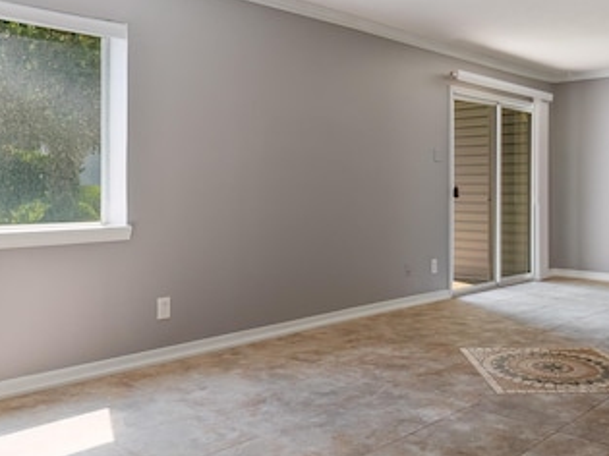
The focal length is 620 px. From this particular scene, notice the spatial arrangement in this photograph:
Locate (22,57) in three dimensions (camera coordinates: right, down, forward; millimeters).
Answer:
(-1471, -899, 3431)

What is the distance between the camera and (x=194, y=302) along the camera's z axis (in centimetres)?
403

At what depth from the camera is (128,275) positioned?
3741 millimetres

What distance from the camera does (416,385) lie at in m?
3.28

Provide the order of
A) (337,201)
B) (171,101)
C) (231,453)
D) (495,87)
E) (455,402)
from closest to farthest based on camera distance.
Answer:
(231,453), (455,402), (171,101), (337,201), (495,87)

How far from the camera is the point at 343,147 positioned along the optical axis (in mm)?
4897

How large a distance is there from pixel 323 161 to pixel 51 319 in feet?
7.29

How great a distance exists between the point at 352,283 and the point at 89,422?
2.55 meters

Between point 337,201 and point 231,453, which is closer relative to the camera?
point 231,453

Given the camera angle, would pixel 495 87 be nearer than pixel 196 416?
No

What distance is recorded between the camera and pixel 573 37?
532 centimetres

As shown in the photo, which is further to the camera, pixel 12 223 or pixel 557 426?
pixel 12 223

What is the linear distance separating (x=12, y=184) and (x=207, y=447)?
70.8 inches

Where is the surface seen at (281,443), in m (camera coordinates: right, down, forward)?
(-0.09, 0.89, 2.59)

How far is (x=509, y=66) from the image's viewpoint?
650cm

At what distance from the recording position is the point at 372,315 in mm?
5083

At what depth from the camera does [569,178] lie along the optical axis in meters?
7.19

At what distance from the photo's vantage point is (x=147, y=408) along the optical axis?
3.05 metres

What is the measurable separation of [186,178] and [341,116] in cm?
148

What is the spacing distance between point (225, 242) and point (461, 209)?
355 centimetres

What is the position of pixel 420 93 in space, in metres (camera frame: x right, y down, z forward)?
(1.05, -1.21, 5.54)

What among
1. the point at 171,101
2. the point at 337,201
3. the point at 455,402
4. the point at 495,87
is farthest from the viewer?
the point at 495,87

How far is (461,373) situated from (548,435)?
919 mm
